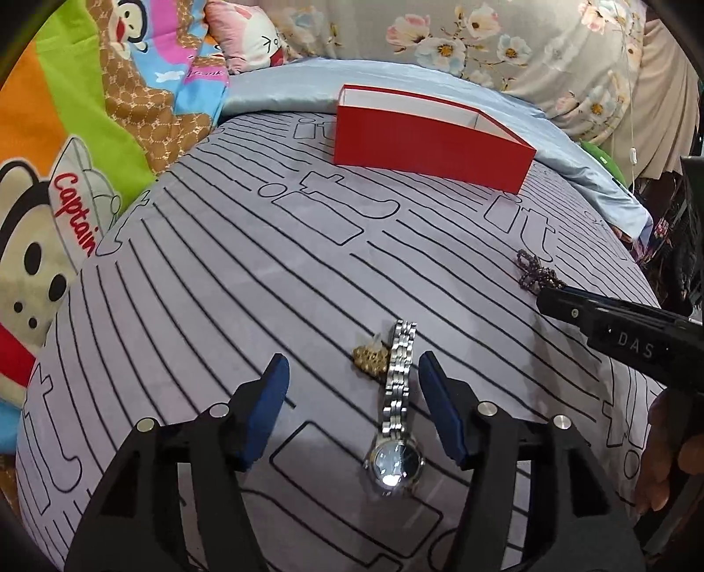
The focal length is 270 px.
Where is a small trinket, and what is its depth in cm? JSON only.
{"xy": [370, 358], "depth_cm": 12.7}
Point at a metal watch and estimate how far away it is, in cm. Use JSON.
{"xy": [394, 461], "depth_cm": 9.8}
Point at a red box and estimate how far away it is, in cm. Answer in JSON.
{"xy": [392, 130], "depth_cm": 22.9}
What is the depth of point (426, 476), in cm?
9.4
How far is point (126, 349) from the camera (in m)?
0.113
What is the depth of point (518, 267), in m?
0.190
